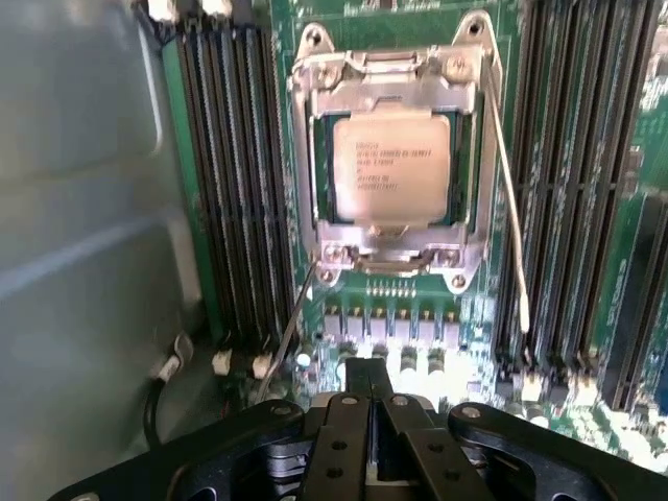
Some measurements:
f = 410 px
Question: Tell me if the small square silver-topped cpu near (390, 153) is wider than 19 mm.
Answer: yes

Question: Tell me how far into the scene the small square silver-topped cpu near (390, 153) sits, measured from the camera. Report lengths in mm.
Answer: I'd estimate 153 mm.

